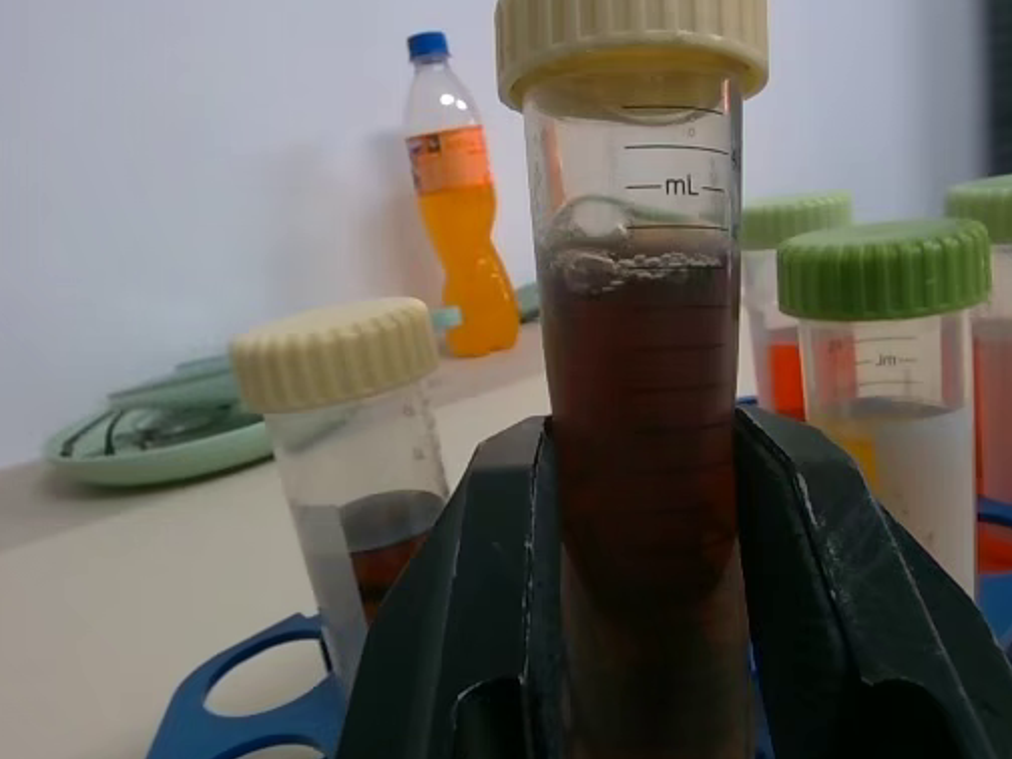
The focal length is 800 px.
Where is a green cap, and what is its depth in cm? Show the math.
Position in the image: (888, 270)
Opposite edges: (777, 278), (987, 264)
Apparent size = √((987 − 777)² + (278 − 264)²) = 210 px
True size ≈ 3.3 cm
Distance from the camera = focal length × true size ÷ apparent size = 800 × 3.3 ÷ 210 = 12.6 cm
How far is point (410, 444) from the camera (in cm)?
13.9
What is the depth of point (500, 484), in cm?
7.8
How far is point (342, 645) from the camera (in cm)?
14.9
